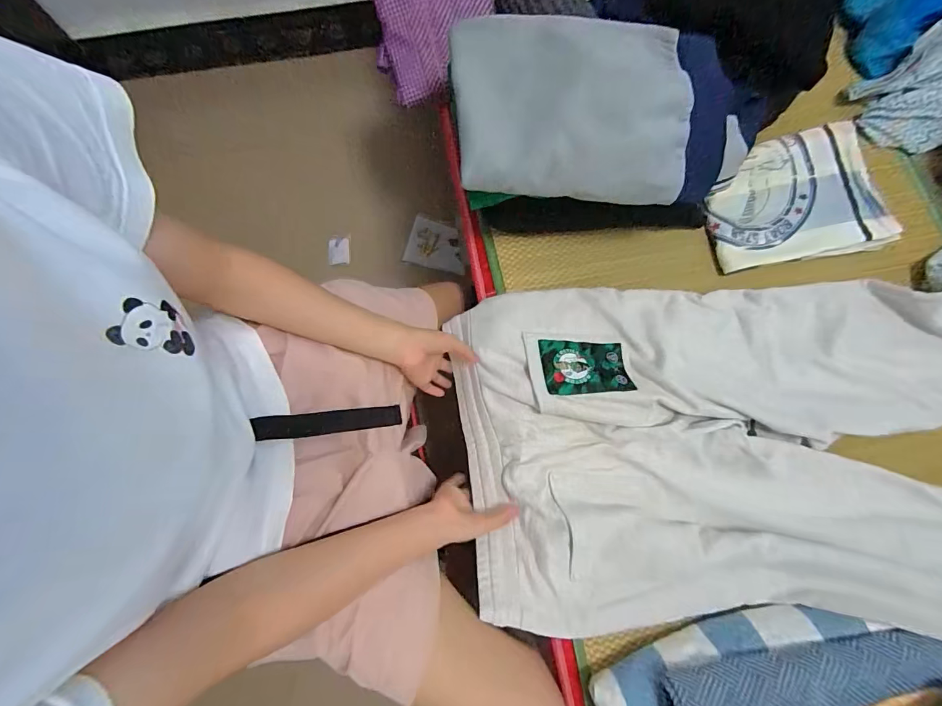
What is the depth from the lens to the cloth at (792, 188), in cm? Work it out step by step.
Opposite edges: (707, 230), (873, 183)
Physical size across the line of sight: about 26.9 cm
Size in the image = sqrt((873 - 707)^2 + (230 - 183)^2) = 173 px
Focal length: about 410 px
Distance from the camera = focal length * physical size / size in the image = 410 * 26.9 / 173 = 63.8 cm
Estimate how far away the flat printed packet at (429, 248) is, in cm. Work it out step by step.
Opposite edges: (403, 252), (464, 269)
Physical size across the line of sight: about 17.1 cm
Size in the image = sqrt((464 - 403)^2 + (269 - 252)^2) = 63 px
Distance from the camera = focal length * physical size / size in the image = 410 * 17.1 / 63 = 111.3 cm
